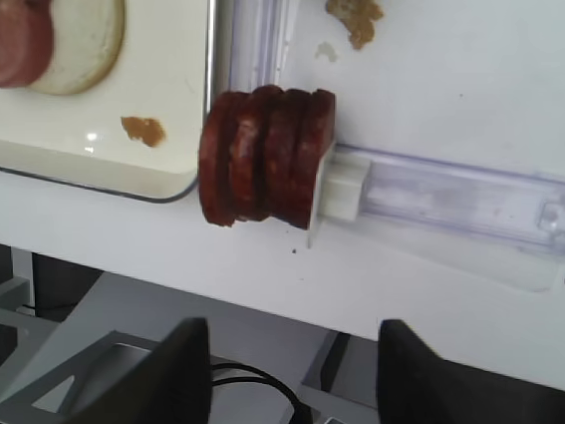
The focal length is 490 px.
claw alignment to the crumb at (357, 13): 3 cm right / 8 cm up.
the crumb at (357, 13) depth: 22 cm.
